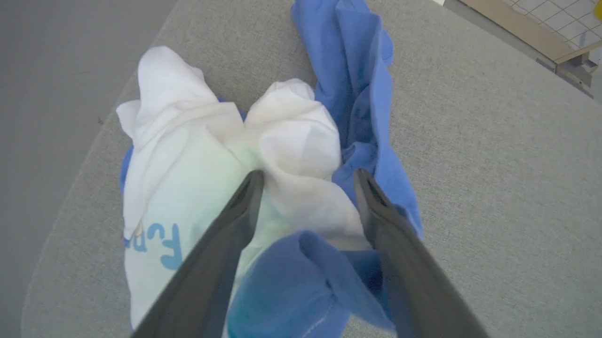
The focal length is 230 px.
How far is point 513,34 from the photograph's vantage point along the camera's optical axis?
635mm

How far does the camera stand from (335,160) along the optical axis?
5.38 inches

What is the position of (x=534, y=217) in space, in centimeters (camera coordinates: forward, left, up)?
(19.0, -20.4, -4.9)

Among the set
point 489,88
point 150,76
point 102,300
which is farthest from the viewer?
point 489,88

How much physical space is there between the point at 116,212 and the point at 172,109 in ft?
0.377

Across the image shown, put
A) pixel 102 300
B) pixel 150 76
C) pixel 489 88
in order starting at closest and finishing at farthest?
pixel 150 76 < pixel 102 300 < pixel 489 88

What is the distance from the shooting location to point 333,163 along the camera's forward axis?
136 mm

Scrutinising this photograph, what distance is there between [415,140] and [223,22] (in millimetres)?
202

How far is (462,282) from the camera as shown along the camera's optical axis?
0.595 ft

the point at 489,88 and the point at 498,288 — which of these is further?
the point at 489,88

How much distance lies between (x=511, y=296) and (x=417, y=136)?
0.156 m

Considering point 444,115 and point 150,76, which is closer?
point 150,76

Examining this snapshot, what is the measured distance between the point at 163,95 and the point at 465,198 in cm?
24.1

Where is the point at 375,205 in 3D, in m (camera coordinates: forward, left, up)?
(0.088, -0.029, -0.017)

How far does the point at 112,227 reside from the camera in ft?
0.607

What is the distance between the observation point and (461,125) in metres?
0.198

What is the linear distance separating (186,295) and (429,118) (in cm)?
21.0

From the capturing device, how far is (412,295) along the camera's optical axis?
2.33 inches

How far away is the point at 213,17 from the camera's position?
212mm

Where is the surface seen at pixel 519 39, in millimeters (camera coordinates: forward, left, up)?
(638, -640, 358)

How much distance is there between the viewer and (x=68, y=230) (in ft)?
0.616

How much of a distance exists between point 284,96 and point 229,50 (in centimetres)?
9.6

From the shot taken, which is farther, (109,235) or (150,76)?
(109,235)
